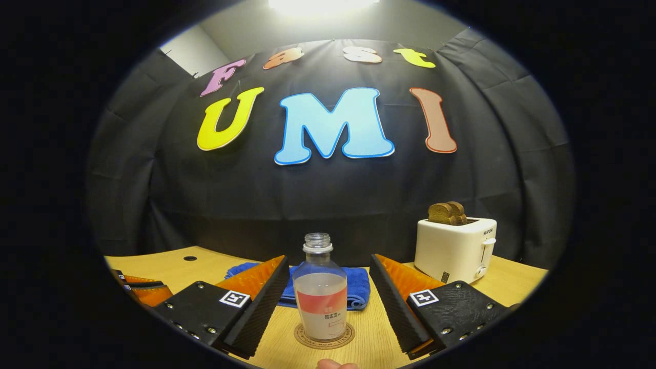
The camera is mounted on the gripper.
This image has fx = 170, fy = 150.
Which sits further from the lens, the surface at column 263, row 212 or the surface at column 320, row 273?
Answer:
the surface at column 263, row 212
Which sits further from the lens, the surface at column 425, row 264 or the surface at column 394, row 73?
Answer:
the surface at column 394, row 73
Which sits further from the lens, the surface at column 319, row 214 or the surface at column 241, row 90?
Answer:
the surface at column 241, row 90
